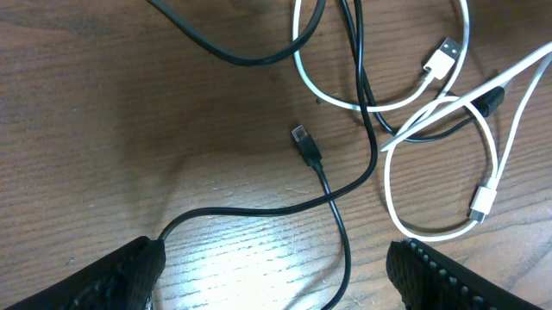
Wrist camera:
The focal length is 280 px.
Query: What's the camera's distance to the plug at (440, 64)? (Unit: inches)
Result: Roughly 7.0 in from the viewpoint.
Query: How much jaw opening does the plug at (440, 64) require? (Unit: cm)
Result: I'd say 1.5 cm.
